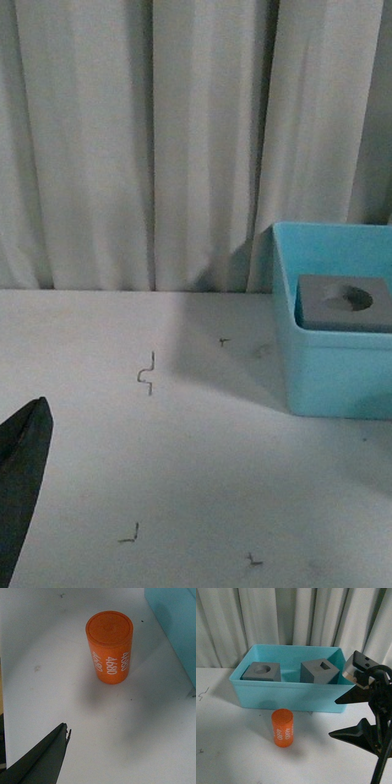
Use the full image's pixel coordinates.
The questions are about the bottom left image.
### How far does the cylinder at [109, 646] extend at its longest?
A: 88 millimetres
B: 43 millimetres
A: 88 millimetres

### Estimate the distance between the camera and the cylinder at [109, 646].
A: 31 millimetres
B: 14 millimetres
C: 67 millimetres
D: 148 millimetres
D: 148 millimetres

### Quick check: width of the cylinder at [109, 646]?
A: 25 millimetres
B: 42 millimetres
B: 42 millimetres

